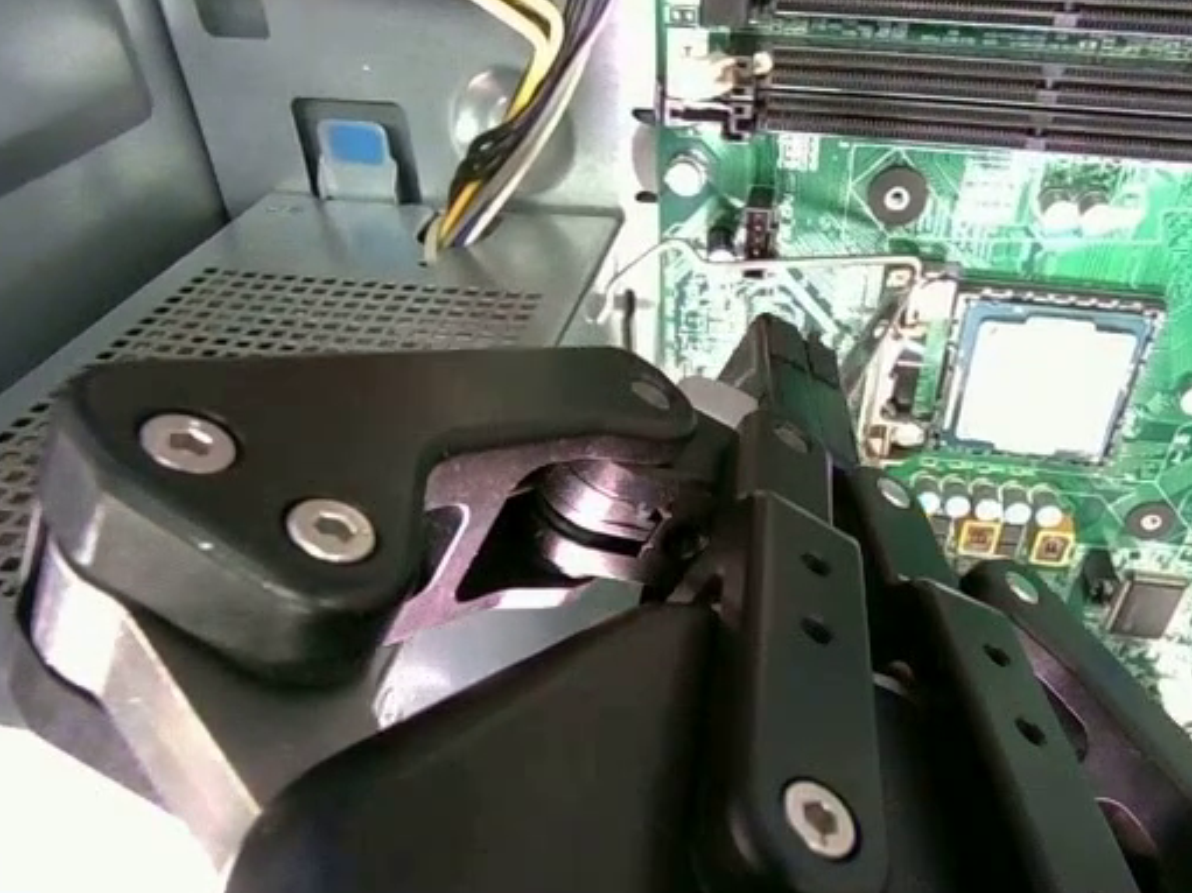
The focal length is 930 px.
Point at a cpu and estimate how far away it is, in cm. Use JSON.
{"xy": [1041, 381], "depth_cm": 20.4}
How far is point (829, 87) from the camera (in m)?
0.172
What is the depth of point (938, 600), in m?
0.108
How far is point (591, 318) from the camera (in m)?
0.195
